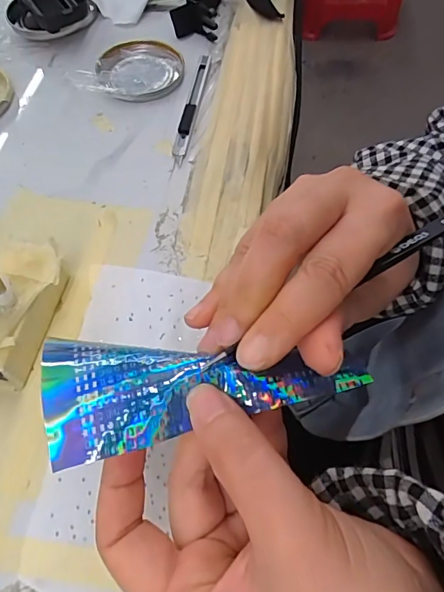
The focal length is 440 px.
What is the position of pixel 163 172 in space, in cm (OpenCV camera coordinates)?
(-4.8, -10.1, 35.0)

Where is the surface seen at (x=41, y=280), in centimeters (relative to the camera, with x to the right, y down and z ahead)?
(-10.5, -0.9, 25.2)

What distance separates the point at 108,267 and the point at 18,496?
0.460ft

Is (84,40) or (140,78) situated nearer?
(140,78)

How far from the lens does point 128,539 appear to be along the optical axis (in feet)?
0.54

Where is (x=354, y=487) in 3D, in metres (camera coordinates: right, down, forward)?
(0.054, 0.077, 0.190)

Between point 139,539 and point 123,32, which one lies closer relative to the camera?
point 139,539

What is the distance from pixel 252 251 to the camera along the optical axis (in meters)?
0.17

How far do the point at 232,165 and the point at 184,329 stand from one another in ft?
0.46

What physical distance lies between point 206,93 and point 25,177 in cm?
17.1

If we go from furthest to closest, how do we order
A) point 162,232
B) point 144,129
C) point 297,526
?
point 144,129 > point 162,232 > point 297,526

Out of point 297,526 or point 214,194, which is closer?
point 297,526

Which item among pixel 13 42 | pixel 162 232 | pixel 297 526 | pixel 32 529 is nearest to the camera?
pixel 297 526

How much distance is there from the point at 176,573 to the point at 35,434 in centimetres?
12.7

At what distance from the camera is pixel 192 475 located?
0.561ft

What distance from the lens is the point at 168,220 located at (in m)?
0.31

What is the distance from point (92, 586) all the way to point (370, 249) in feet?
0.64

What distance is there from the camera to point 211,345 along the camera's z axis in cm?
18.1

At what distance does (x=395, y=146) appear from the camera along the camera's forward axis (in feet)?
1.05

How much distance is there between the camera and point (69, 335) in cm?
27.1

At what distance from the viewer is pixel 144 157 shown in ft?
1.15

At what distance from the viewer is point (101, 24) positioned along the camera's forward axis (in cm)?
43.0

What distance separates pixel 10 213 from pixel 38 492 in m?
0.19
